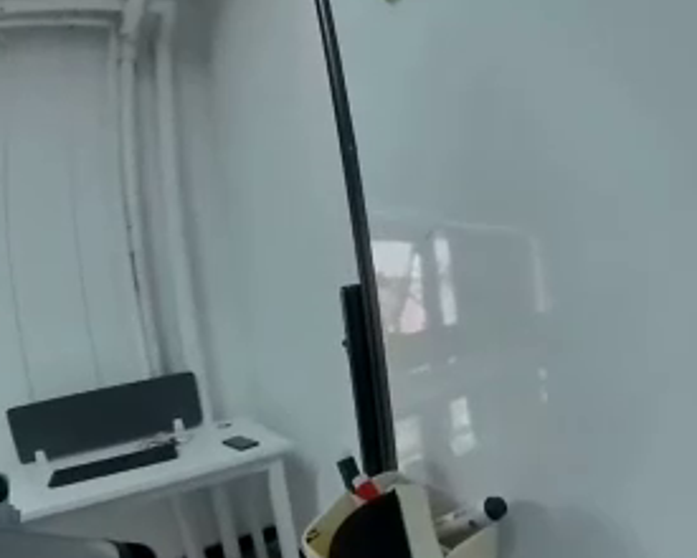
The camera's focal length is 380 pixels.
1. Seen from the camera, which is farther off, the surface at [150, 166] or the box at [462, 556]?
The surface at [150, 166] is more distant.
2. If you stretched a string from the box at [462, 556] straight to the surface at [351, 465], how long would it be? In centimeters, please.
Around 12.0 centimeters, point to point.
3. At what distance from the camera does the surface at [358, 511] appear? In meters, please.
About 0.205 meters from the camera.
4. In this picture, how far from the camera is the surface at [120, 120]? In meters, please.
1.657 meters, roughly.
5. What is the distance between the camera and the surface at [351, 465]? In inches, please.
Looks like 11.0 inches.
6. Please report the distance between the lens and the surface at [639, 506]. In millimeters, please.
I'd say 137 millimeters.
